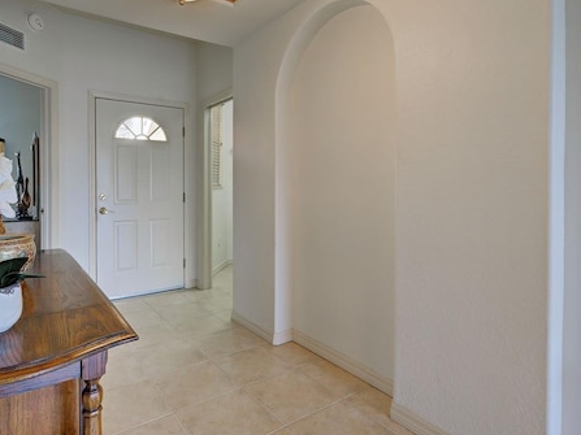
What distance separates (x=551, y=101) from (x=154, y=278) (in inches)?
140

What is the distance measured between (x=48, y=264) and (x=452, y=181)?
1.90 m

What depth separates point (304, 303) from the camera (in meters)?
2.71

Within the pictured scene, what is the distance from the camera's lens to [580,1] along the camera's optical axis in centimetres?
141

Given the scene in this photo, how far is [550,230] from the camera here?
140 centimetres

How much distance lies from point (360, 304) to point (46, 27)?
3.36 m

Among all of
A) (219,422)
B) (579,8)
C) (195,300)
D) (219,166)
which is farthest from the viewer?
(219,166)

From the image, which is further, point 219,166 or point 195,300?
point 219,166

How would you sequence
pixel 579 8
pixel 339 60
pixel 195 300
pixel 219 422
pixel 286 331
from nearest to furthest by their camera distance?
1. pixel 579 8
2. pixel 219 422
3. pixel 339 60
4. pixel 286 331
5. pixel 195 300

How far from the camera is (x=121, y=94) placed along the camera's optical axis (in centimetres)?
339

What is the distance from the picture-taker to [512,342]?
1.50 metres

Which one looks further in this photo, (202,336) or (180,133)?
(180,133)

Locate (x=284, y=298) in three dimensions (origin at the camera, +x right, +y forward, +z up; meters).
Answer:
(-0.07, 2.74, -0.60)

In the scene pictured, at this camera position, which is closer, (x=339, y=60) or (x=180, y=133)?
(x=339, y=60)

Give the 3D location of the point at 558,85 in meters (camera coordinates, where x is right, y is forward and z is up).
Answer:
(0.95, 1.39, 0.48)

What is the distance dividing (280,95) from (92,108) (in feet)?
6.32

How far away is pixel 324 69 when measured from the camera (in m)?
2.40

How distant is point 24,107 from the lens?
13.0ft

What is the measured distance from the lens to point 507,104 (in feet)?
4.82

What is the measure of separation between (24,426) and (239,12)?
2526 mm

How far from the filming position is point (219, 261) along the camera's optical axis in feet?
17.0

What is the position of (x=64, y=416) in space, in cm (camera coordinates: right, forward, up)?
(-76, 115, -66)

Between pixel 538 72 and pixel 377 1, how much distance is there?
2.93 ft
